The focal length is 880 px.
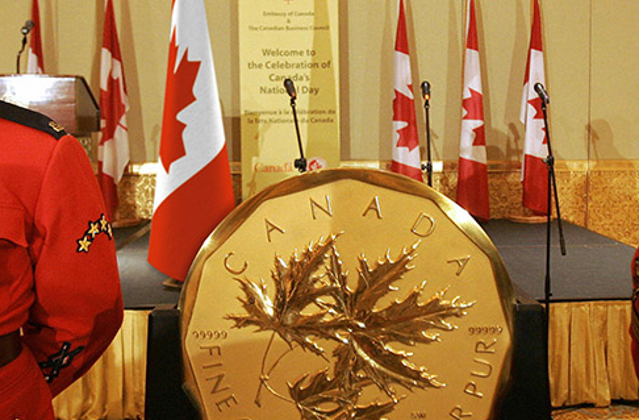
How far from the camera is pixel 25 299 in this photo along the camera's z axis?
1399 millimetres

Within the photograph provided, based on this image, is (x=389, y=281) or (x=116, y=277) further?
(x=116, y=277)

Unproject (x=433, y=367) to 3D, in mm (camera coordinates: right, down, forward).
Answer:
(132, 183, 1011)

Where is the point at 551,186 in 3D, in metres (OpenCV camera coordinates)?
(0.97, -0.10, 3.72)

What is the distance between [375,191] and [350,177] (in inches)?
1.3

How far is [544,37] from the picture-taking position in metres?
6.85

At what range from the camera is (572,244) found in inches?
223

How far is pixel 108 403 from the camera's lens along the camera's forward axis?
395 centimetres

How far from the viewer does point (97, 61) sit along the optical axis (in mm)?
6617

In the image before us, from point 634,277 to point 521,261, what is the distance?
11.4 ft

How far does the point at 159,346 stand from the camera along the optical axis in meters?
1.03

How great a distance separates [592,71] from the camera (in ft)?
22.7

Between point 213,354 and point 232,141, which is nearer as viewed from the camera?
point 213,354

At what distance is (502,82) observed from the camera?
6.89 metres

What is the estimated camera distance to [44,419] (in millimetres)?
1425

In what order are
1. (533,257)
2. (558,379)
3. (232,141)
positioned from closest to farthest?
(558,379) → (533,257) → (232,141)

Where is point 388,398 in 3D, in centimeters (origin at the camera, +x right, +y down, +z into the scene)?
(8, 22, 101)

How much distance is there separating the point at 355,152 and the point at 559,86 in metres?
1.66

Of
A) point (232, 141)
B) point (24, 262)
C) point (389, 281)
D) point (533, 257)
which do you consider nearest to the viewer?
point (389, 281)

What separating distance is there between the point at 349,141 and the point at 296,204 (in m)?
5.79

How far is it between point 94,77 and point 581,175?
379 cm

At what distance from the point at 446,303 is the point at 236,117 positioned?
579 cm

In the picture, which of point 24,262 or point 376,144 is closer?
point 24,262
